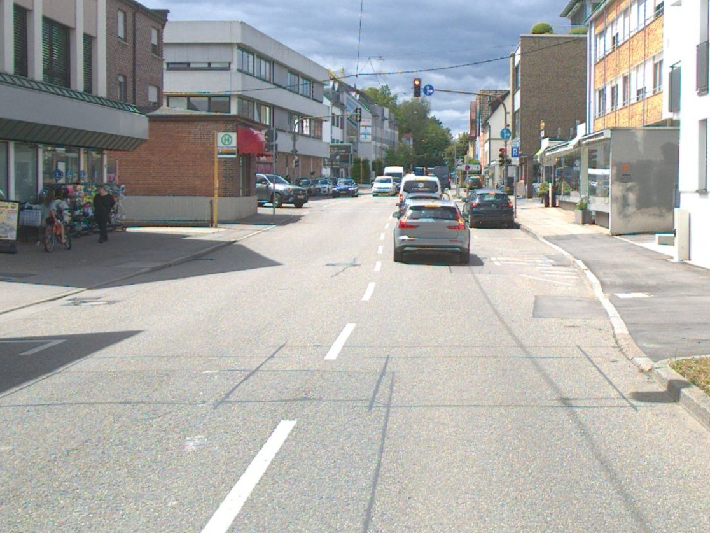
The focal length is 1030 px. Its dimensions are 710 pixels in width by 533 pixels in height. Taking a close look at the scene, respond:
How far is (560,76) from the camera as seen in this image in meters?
70.4

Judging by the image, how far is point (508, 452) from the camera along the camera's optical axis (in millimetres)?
6569

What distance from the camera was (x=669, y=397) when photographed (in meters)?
8.25

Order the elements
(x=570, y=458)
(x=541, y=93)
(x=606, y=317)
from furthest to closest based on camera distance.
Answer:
(x=541, y=93), (x=606, y=317), (x=570, y=458)

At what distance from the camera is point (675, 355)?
10112mm

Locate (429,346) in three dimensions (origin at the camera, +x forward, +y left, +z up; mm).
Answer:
(11302, -811, -835)

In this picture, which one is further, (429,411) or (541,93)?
(541,93)

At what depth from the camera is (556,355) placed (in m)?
10.6

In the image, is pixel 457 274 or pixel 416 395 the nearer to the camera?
pixel 416 395

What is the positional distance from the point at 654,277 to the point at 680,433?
1333 centimetres

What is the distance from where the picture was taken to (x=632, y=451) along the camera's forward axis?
6.59m

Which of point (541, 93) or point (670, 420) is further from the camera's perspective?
point (541, 93)

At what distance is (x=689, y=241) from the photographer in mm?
23906

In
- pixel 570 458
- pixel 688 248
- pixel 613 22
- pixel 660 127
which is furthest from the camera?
pixel 613 22

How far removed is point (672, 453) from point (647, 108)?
118 ft

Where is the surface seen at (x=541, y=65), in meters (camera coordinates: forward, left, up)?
(70.49, -12.99, 13.34)

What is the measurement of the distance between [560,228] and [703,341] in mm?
26714

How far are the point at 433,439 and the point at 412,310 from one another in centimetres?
794

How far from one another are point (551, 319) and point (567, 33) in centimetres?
6051

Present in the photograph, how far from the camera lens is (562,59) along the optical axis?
70.3 metres

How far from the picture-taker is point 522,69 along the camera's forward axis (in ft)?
232

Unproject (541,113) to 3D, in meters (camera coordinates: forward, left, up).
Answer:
(70.64, -13.02, 10.21)

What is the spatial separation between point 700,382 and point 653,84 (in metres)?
33.4
